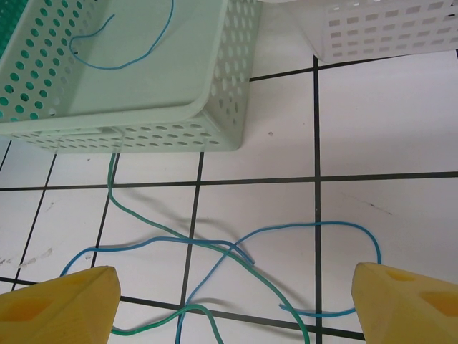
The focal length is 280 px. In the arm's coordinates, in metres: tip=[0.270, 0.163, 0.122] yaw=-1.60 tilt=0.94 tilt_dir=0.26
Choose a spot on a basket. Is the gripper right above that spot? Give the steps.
Basket: pixel (131, 116)
Going straight down, the gripper lands at: (297, 289)
Error right in the image ≈ -0.081 m
Error up in the image ≈ 0.105 m
Image right, in the arm's axes = (cos(yaw), sin(yaw)) = (cos(-1.60), sin(-1.60)) = (-0.029, -1.000)
Image up, in the arm's axes = (-sin(yaw), cos(yaw)) = (1.000, -0.029)
Move = error right * image right + error up * image up = -0.081 * (-0.029, -1.000) + 0.105 * (1.000, -0.029) = (0.107, 0.078) m
Goal = tip + move = (0.270, 0.163) + (0.107, 0.078) = (0.377, 0.241) m
Length of the move = sqrt(0.107^2 + 0.078^2) = 0.132 m
Lined up (within 0.02 m)? 0.132 >= 0.02, so no
